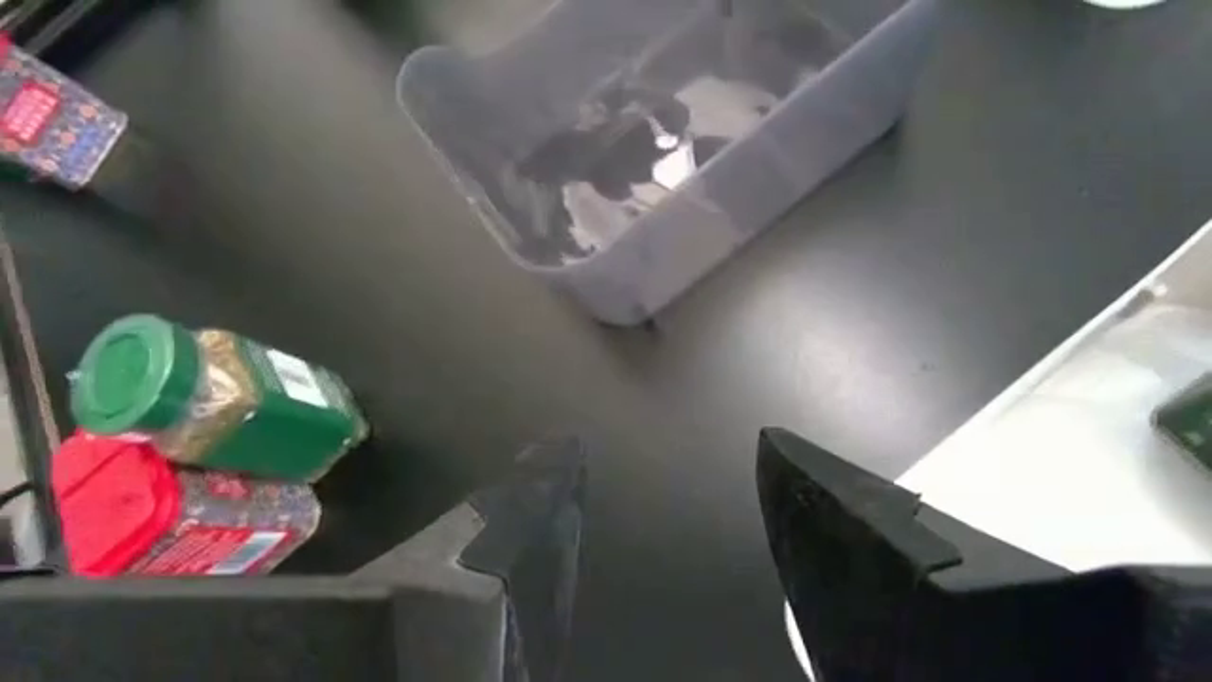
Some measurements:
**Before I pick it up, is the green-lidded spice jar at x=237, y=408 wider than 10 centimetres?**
no

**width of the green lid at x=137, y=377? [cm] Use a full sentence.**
The width of the green lid at x=137, y=377 is 4.2 centimetres.

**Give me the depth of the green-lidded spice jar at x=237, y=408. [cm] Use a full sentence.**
The green-lidded spice jar at x=237, y=408 appears at a camera distance of 23.1 centimetres.

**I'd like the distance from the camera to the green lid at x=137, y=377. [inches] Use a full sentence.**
The green lid at x=137, y=377 sits 8.3 inches from the camera.

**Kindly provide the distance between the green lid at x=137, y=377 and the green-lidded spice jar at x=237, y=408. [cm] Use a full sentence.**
The actual distance between the green lid at x=137, y=377 and the green-lidded spice jar at x=237, y=408 is close to 3.3 centimetres.

